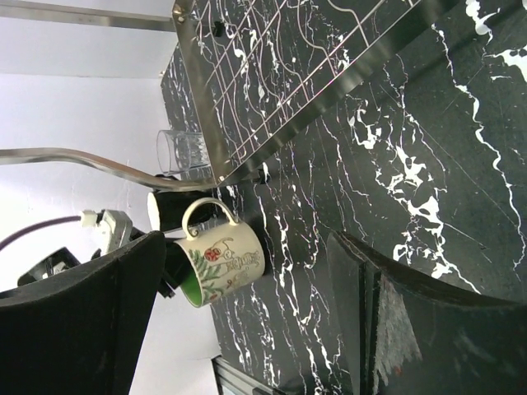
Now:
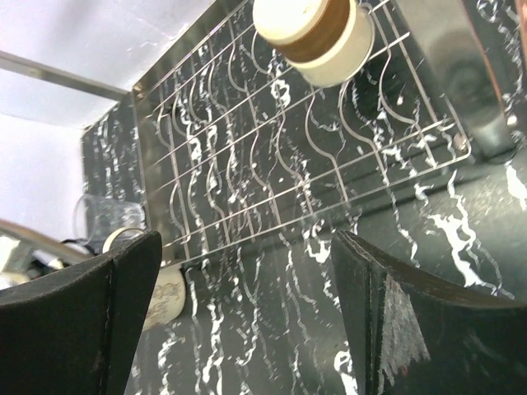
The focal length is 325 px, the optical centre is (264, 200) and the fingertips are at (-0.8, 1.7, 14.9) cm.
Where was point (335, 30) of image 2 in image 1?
out of view
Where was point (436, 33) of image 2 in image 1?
out of view
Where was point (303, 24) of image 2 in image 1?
out of view
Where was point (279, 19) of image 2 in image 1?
out of view
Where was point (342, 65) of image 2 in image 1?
out of view
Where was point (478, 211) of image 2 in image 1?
out of view
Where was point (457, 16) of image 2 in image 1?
out of view
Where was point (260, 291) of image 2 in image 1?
[316, 194]
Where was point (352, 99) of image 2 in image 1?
out of view
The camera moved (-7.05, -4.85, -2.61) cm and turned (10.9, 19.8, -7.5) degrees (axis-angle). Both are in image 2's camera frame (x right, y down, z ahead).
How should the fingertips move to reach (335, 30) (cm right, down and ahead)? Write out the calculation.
Match in image 1: out of view, so can't triangulate
Estimated depth: about 24.3 cm
Right of the camera: about 5.4 cm
Down from the camera: about -12.9 cm
From the fingertips = (right, down, depth) - fingertips = (5.4, -12.9, 24.3) - (-0.8, 1.7, 14.9) = (6.2, -14.6, 9.4) cm
If I closed now, would that point be between the fingertips? no
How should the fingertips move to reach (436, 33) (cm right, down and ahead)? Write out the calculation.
Match in image 1: out of view, so can't triangulate
Estimated depth: about 13.5 cm
Right of the camera: about 7.3 cm
Down from the camera: about -7.0 cm
From the fingertips = (right, down, depth) - fingertips = (7.3, -7.0, 13.5) - (-0.8, 1.7, 14.9) = (8.1, -8.7, -1.4) cm
If I closed now, would that point be between the fingertips? no
